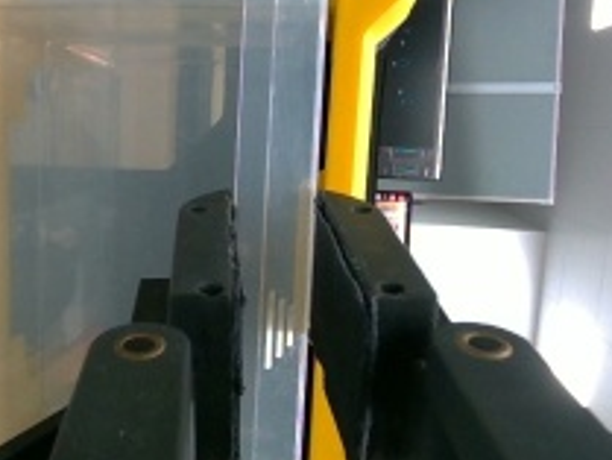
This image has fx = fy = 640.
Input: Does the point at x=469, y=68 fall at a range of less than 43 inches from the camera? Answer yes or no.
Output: no
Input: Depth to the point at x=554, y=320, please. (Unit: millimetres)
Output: 3124
